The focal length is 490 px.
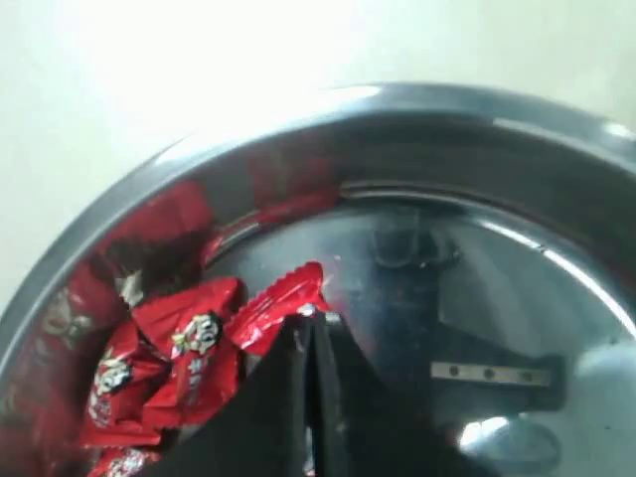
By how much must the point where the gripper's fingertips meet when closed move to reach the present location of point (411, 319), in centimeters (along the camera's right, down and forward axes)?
(3.0, -0.1, 2.9)

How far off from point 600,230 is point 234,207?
99mm

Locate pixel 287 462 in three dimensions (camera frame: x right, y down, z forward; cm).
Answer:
(-0.4, 3.0, 6.0)

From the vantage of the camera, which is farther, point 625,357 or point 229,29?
point 229,29

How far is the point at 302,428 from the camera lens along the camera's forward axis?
2.77 inches

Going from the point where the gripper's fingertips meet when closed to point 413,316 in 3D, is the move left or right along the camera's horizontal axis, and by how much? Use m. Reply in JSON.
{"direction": "right", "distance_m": 0.030}

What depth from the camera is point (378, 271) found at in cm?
15.1

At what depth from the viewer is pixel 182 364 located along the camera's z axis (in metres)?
0.14

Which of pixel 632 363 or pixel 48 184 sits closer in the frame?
pixel 632 363

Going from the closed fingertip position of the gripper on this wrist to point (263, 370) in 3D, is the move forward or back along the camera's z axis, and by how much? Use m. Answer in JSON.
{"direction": "back", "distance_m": 0.032}

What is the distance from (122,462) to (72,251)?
0.07 meters

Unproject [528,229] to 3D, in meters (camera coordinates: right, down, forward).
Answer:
(0.061, 0.003, 0.142)

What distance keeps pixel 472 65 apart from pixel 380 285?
2.87 inches

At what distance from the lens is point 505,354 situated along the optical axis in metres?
0.14

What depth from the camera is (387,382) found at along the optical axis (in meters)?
0.15

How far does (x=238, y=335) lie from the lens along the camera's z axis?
145 mm

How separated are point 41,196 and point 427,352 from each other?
0.466 feet

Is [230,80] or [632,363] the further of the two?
[230,80]

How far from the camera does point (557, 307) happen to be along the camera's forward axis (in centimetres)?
14.3

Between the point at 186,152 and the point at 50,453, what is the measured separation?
0.335ft

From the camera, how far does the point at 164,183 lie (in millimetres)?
124

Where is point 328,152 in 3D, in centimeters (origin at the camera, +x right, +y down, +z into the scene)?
(0.3, -1.7, 12.9)

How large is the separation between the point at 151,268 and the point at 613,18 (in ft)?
0.51

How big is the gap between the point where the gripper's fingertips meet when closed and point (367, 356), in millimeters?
36

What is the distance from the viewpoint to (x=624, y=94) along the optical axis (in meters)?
0.14
